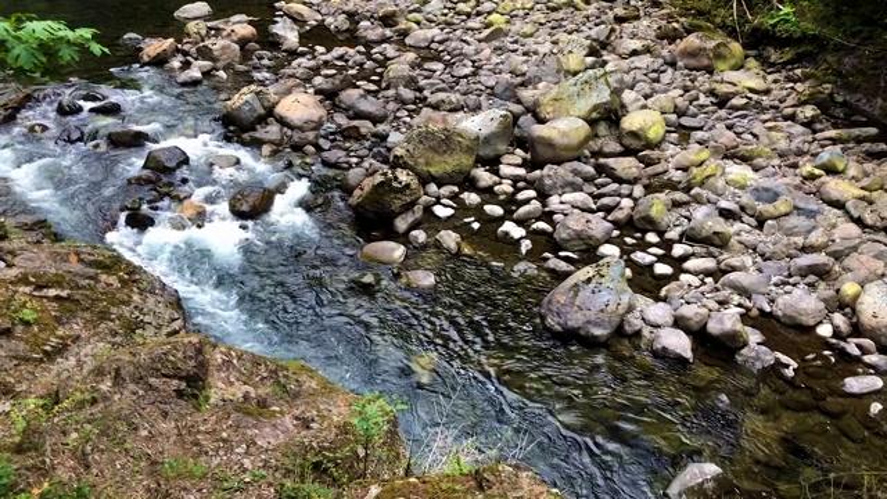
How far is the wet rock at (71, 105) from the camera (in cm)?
880.5
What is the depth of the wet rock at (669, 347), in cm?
545.3
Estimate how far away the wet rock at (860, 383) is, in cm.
513.7
